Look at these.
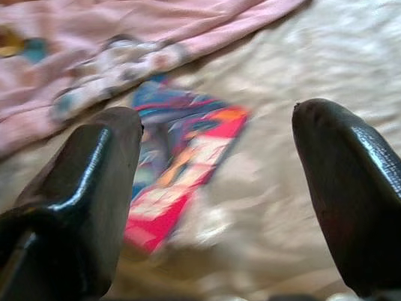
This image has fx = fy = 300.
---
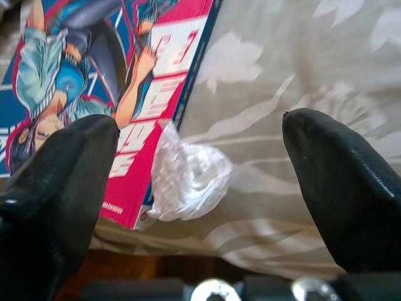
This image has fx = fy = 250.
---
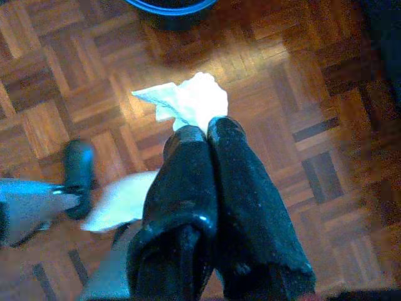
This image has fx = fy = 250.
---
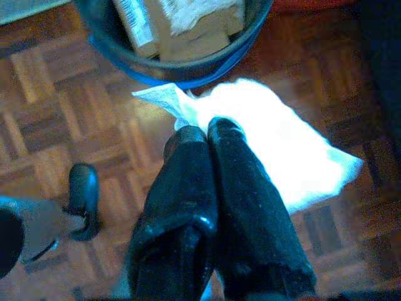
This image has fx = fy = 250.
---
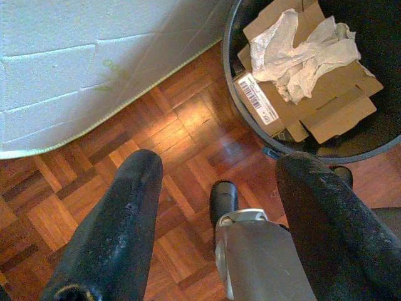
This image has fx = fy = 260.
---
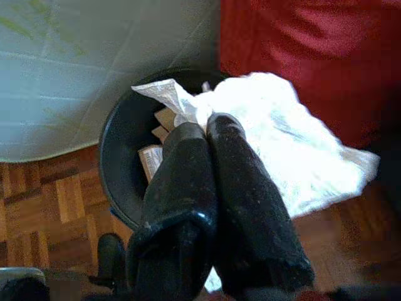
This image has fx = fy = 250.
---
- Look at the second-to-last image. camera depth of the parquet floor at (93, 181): 63.7 cm.
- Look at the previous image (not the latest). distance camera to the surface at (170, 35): 42.0 cm.
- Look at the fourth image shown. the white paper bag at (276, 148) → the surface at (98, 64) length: 63.6 cm.
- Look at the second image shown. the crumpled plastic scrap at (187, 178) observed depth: 14.8 cm.
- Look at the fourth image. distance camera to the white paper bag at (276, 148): 11.6 cm.
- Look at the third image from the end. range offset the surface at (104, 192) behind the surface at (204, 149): 59.1 cm.
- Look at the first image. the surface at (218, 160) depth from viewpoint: 34.3 cm.
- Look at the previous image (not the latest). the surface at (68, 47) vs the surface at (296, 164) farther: The surface at (68, 47).
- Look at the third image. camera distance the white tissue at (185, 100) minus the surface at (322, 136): -58.1 cm.
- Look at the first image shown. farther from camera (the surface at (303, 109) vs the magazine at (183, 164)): The magazine at (183, 164).
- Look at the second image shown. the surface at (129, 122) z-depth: 17.6 cm.
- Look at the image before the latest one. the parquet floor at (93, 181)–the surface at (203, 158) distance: 27.8 cm.
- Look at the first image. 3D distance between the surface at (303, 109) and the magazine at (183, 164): 25.4 cm.
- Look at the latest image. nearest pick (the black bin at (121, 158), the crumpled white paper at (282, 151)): The crumpled white paper.
